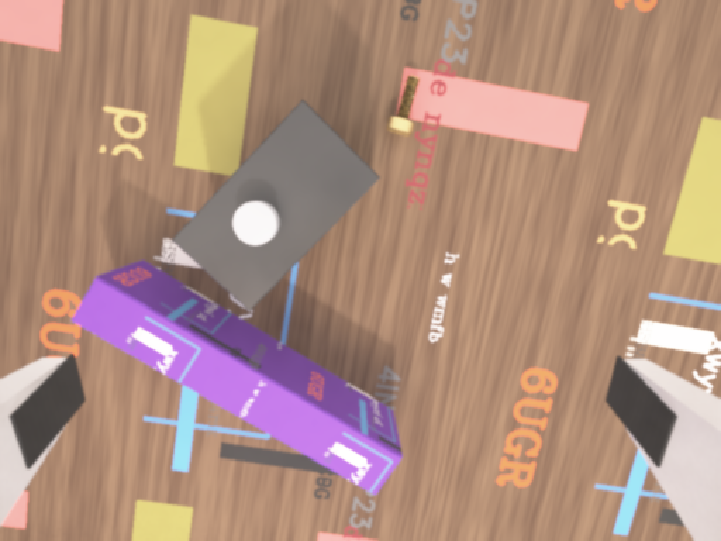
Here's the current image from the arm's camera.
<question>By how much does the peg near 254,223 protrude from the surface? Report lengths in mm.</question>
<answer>Roughly 8 mm.</answer>
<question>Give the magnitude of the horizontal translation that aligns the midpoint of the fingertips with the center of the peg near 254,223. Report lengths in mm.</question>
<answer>Roughly 38 mm.</answer>
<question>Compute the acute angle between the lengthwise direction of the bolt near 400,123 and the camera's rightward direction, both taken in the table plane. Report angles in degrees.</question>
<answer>Roughly 74 degrees.</answer>
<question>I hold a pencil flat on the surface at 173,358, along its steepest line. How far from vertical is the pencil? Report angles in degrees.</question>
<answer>Roughly 90 degrees.</answer>
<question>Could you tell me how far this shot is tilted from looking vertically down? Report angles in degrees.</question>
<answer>Roughly 10 degrees.</answer>
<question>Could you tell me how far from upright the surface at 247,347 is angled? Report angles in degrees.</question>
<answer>Roughly 0 degrees.</answer>
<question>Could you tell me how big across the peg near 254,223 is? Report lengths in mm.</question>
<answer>Roughly 14 mm.</answer>
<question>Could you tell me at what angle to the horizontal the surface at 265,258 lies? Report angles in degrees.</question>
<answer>Roughly 0 degrees.</answer>
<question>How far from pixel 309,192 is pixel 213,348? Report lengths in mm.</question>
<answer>Roughly 74 mm.</answer>
